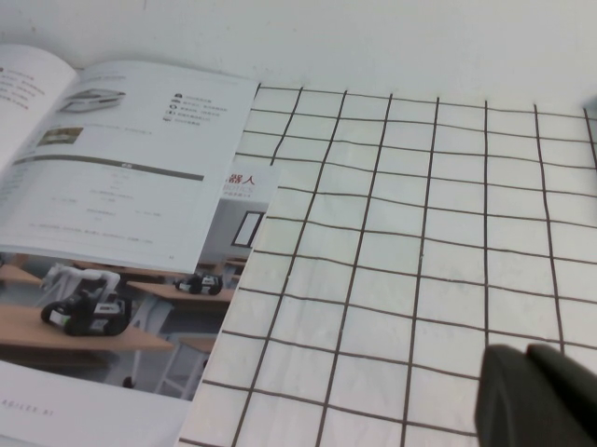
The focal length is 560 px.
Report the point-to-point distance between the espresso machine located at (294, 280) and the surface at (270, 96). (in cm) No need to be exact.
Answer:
I don't see the espresso machine anywhere in the frame.
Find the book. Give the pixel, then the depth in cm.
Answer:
(122, 158), 51 centimetres
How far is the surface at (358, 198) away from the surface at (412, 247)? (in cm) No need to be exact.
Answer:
The segment joining the surface at (358, 198) and the surface at (412, 247) has a length of 7 centimetres.
